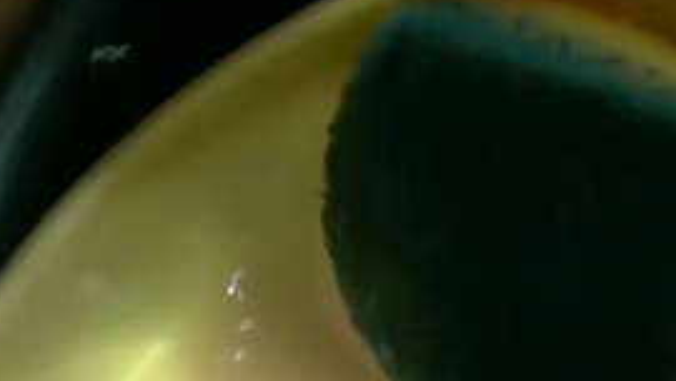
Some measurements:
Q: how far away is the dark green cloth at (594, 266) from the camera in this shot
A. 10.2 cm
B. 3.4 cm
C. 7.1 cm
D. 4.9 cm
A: C
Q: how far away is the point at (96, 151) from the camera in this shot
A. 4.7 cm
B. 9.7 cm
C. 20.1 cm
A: B
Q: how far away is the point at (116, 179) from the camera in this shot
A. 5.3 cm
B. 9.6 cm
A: B
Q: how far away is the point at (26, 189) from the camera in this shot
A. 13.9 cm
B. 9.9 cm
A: B
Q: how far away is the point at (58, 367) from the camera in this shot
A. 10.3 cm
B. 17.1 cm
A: A
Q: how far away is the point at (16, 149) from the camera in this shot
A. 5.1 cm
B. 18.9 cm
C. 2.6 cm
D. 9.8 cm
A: D
